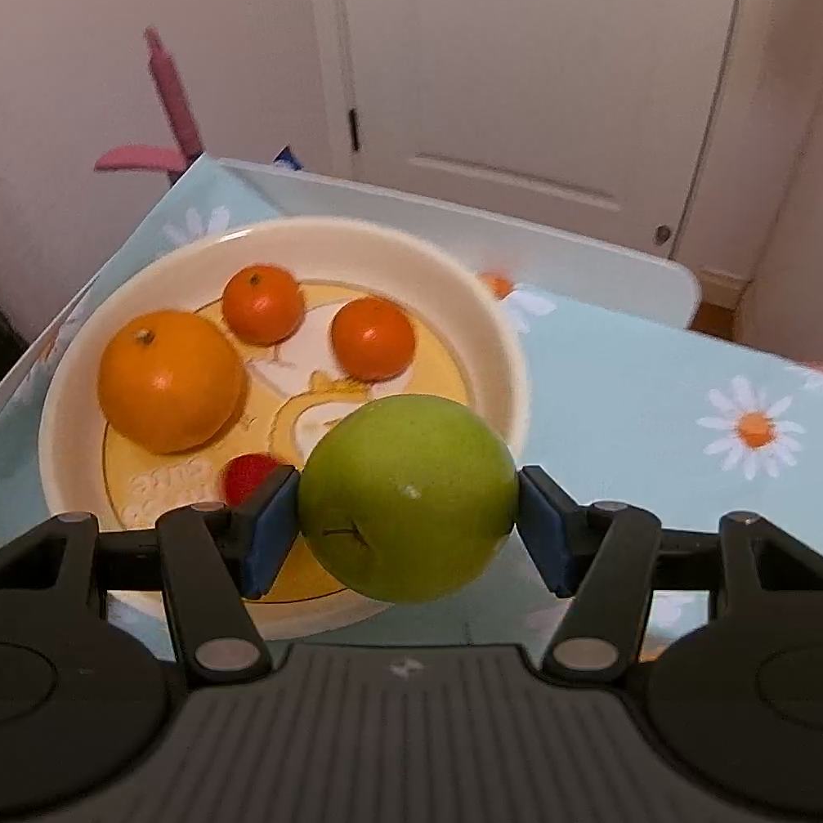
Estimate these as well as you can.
If a function returns true when its first argument is farther from the camera, does `check(the green apple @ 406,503, the orange @ 171,382)` return true? Format: JSON
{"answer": "no"}
Answer true or false: the green apple is to the left of the orange @ 171,382. Format: JSON
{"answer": "false"}
After turning the image 90 degrees clockwise, is the orange @ 171,382 above or below the green apple? Format: JSON
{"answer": "above"}
If the lens is focused on the orange @ 171,382, should I tell the photographer to turn the focus farther or nearer to sharpen the green apple? Format: JSON
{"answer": "nearer"}
